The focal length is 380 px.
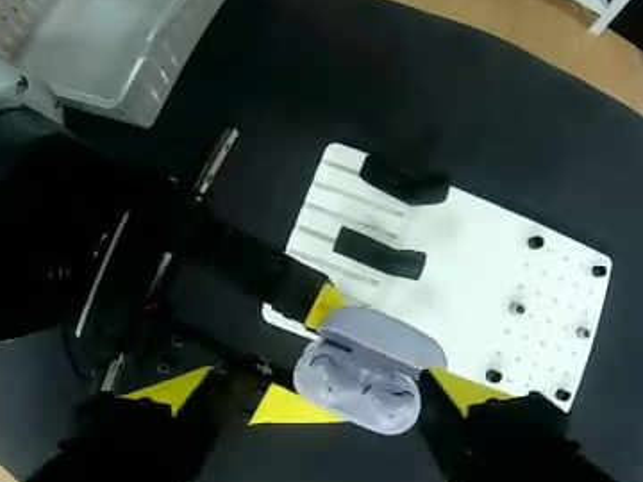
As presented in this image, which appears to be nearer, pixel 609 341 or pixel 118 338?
pixel 118 338

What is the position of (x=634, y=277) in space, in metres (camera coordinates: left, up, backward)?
(-0.324, -0.039, -0.291)

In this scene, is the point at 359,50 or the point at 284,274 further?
the point at 359,50

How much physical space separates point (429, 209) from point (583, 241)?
16.3 centimetres

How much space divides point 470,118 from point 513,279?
15.2cm

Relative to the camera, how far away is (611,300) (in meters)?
0.289

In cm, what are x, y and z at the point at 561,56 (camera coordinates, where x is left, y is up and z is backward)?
(-94.8, 73.9, -114.7)

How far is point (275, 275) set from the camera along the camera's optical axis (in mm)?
138

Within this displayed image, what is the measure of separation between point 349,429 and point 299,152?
23.8cm

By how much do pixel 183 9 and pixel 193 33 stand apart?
0.150 feet

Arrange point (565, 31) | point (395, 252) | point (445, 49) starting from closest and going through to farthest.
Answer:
point (395, 252), point (445, 49), point (565, 31)

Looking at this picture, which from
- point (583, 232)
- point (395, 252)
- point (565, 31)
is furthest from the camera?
point (565, 31)

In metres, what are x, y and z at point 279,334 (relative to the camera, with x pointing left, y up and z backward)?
(0.034, -0.075, -0.297)

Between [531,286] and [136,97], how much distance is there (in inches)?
14.81

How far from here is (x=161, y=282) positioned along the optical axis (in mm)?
139

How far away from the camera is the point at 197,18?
312mm

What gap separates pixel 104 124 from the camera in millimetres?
329

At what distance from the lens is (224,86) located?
0.330 m

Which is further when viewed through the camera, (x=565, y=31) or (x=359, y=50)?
(x=565, y=31)

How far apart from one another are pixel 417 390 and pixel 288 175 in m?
0.228

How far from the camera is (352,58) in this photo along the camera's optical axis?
331mm

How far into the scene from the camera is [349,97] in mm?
325

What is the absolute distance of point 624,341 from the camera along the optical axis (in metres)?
0.282
